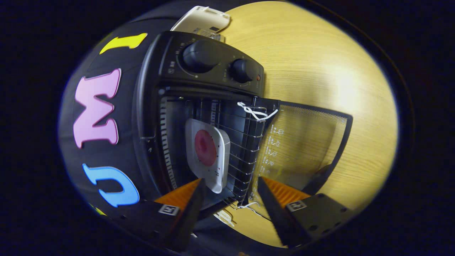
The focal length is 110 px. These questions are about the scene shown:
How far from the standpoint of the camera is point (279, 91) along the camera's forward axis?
0.176 m

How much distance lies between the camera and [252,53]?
0.200 m

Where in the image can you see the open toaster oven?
(199, 107)

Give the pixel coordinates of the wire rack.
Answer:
[245,149]

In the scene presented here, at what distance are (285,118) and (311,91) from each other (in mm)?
73

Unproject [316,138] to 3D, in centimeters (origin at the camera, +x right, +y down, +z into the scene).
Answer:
(13.2, 1.5, 14.1)

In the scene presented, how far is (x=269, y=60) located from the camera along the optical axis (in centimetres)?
17.8

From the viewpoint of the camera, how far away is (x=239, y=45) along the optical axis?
0.733ft

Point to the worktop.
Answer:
(320, 70)

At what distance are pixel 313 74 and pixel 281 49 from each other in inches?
3.50

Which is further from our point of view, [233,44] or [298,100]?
[233,44]

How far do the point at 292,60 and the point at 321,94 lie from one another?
0.093 meters

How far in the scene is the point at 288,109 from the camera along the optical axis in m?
0.170

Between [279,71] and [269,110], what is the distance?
0.095 meters

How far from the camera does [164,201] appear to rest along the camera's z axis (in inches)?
2.70

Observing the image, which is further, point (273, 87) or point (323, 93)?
point (273, 87)

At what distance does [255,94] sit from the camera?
17.0cm

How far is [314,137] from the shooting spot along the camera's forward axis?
0.465 ft

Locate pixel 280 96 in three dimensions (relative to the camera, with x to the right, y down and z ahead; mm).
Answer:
(85, -65, 175)

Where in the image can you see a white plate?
(220, 149)
